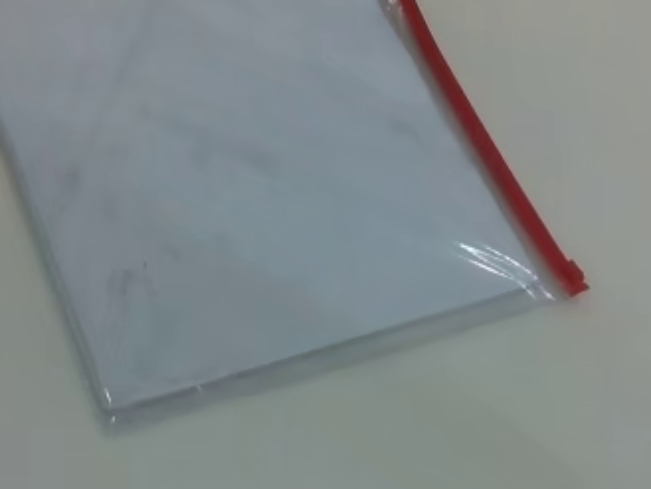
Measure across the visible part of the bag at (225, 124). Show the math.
Real span ≈ 23.3 cm
Edges: (24, 201), (435, 45)
Apparent span = √((435 - 24)² + (201 - 45)²) = 440 px
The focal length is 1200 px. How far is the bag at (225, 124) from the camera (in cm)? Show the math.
Depth = focal length × real span / apparent span = 1200 × 23.3 / 440 = 63.5 cm
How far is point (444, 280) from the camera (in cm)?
56.9
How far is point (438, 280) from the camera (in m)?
0.569
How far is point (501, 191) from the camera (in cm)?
59.8
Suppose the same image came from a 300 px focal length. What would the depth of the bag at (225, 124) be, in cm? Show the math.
Depth = focal length × real span / apparent span = 300 × 23.3 / 440 = 15.9 cm
